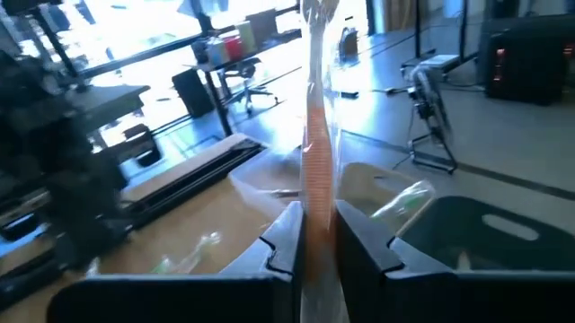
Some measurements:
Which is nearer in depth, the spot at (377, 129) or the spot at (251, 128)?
Closer: the spot at (377, 129)

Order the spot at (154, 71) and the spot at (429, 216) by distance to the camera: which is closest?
Pretty sure it's the spot at (429, 216).

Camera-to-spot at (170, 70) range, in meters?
3.29 m from the camera.

